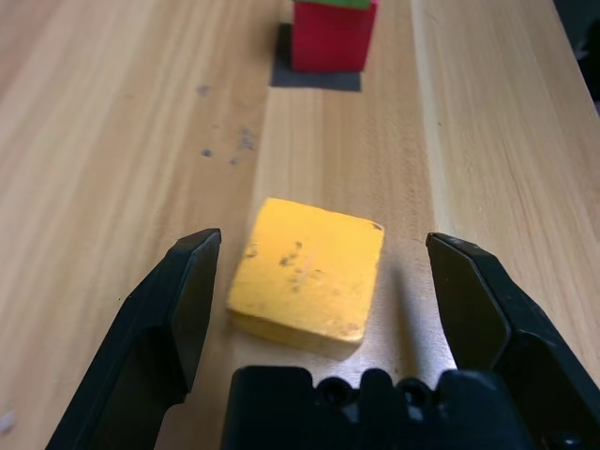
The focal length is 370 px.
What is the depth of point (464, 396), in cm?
6.2
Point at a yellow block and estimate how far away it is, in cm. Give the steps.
Position in the image: (307, 277)
Endpoints: (245, 252), (374, 285)
Apparent size = sqrt((374 - 245)**2 + (285 - 252)**2) = 133 px
Real size ~ 3.8 cm
Depth = focal length * real size / apparent size = 370 * 3.8 / 133 = 10.6 cm
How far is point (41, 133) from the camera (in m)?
0.18
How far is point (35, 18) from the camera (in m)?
0.22
